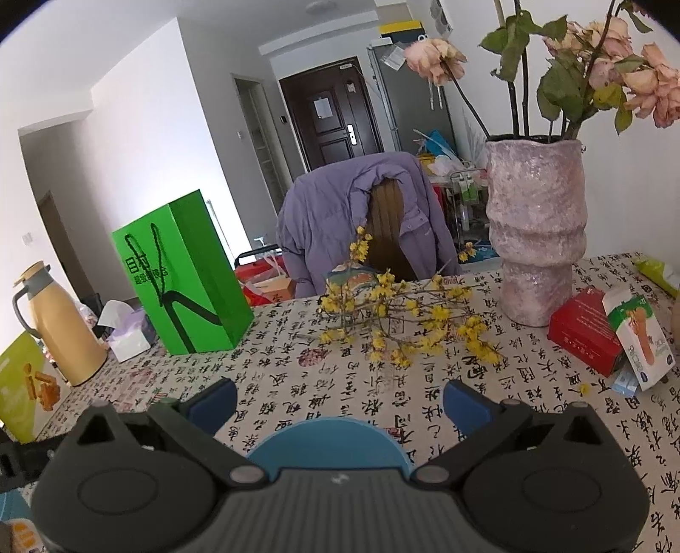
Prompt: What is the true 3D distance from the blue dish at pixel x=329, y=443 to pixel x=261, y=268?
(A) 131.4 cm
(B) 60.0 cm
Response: (A) 131.4 cm

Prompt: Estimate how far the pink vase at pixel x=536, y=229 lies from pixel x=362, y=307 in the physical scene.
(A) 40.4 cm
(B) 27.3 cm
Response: (B) 27.3 cm

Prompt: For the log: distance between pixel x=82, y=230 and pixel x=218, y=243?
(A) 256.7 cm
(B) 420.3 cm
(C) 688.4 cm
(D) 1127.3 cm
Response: (B) 420.3 cm

